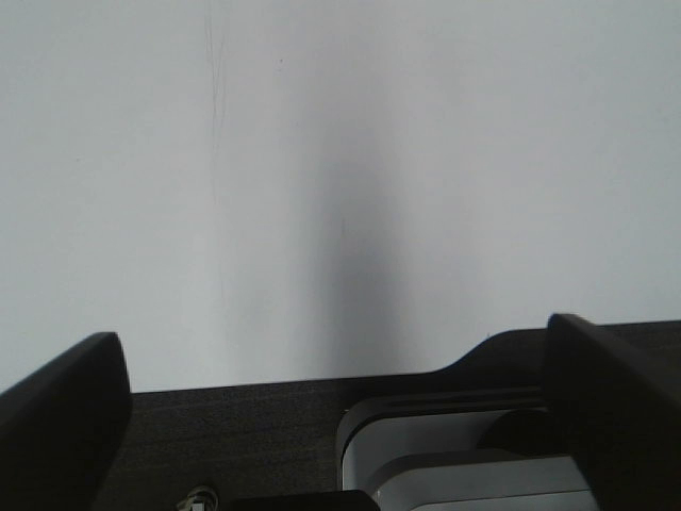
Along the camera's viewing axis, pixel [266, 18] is 14.0 in out.
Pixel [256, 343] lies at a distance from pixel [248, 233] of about 2.8 in.
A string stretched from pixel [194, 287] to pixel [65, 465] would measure 9.7 in.
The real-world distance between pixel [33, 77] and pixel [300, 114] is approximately 6.8 in.
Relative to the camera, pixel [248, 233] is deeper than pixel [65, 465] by 9.7 in.
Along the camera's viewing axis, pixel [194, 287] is 13.2 in out.
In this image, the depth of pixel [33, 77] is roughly 13.4 in.
